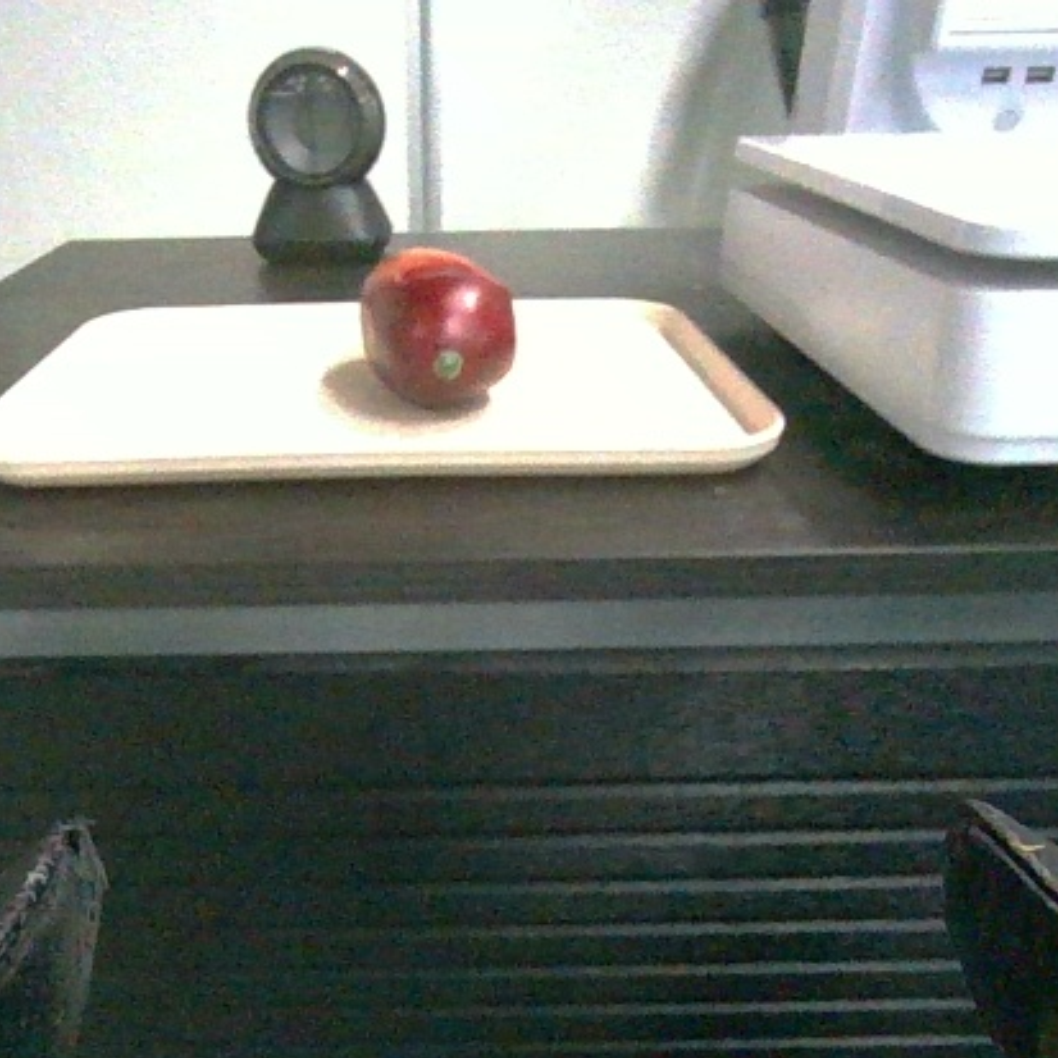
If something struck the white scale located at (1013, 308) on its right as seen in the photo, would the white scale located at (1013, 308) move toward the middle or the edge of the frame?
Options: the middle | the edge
the middle

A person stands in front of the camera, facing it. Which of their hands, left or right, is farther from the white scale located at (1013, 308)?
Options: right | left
right

